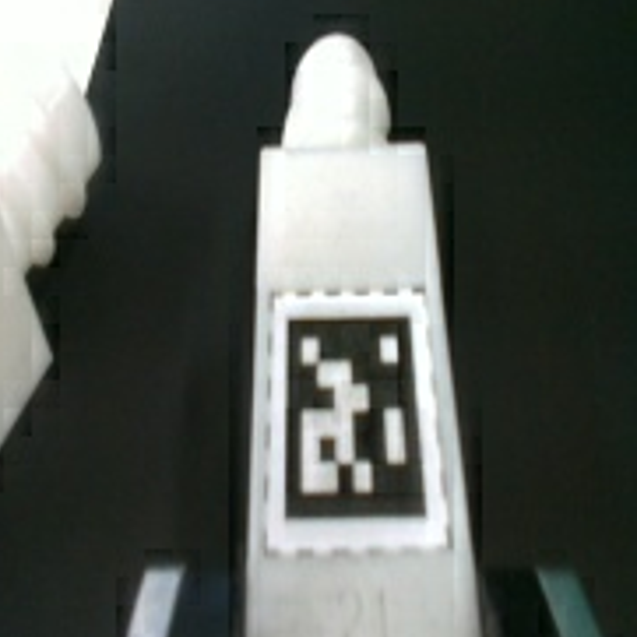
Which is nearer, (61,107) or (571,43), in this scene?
(61,107)

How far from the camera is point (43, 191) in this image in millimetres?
116

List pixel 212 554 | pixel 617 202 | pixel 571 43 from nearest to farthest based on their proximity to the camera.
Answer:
pixel 212 554, pixel 617 202, pixel 571 43

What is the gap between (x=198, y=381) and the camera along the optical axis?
4.76 inches

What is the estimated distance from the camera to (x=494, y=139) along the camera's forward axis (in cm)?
14.9

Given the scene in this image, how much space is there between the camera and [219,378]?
0.398 feet

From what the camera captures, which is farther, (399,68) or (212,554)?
(399,68)

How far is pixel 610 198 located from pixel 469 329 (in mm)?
47

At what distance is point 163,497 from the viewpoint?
0.111 metres

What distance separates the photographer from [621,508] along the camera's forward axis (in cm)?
11.2

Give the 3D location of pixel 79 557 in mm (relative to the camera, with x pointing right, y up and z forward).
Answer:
(-46, -26, 107)

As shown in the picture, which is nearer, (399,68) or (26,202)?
(26,202)

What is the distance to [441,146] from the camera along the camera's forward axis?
148 mm

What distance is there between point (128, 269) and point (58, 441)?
2.8cm

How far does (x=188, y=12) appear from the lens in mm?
167

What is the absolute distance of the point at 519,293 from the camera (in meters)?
0.131

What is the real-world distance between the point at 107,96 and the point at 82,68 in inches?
0.41

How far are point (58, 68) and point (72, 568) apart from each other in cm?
5.9

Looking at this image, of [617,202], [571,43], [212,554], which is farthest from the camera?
[571,43]

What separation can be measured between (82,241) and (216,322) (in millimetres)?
36

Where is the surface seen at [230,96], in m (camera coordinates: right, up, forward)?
(-0.024, 0.035, 0.154)

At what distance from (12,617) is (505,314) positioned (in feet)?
0.353

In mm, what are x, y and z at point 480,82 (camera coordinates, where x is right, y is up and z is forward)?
(46, 38, 157)
